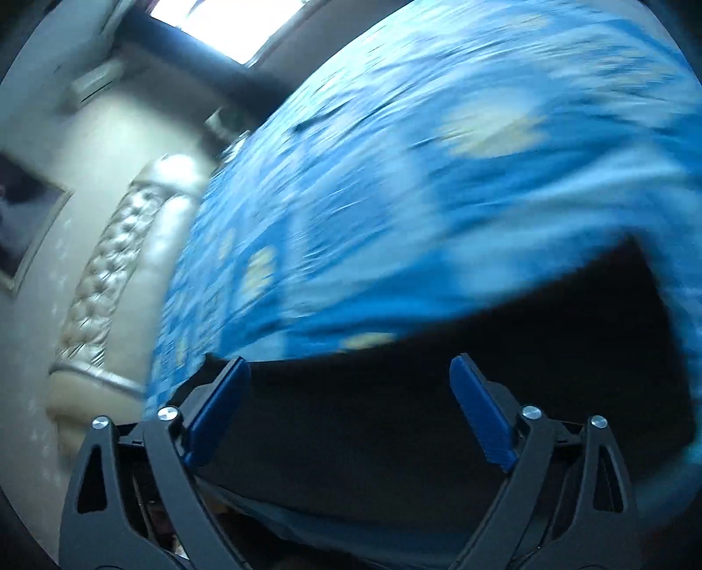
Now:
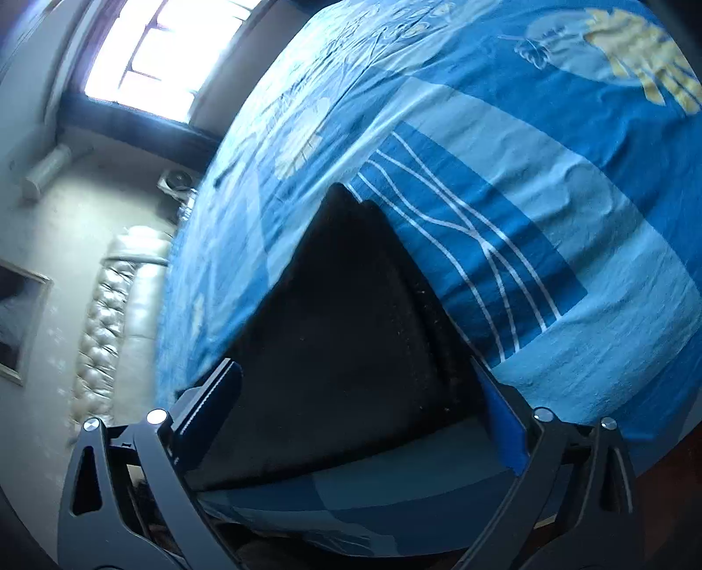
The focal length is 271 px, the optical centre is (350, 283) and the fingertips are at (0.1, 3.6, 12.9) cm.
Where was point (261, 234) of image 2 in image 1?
[431, 211]
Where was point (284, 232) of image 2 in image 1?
[494, 224]
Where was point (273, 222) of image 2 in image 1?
[460, 204]
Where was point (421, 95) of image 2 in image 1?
[673, 167]
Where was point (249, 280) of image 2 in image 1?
[403, 263]
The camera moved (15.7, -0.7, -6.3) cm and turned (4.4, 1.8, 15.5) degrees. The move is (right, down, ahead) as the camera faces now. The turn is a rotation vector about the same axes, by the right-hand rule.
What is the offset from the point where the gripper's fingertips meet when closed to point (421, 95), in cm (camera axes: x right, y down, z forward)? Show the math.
Same point in image 1: (673, 167)
Lens distortion: too large to triangulate
Depth ~ 16.0 cm
Right of the camera ~ 5.3 cm
Down from the camera ~ -14.0 cm
From the fingertips = (right, down, depth) - fingertips = (5.3, -14.0, 16.0) - (0.1, 3.6, 12.9) = (5.2, -17.6, 3.1) cm
Would the fingertips close on that exact spot? no
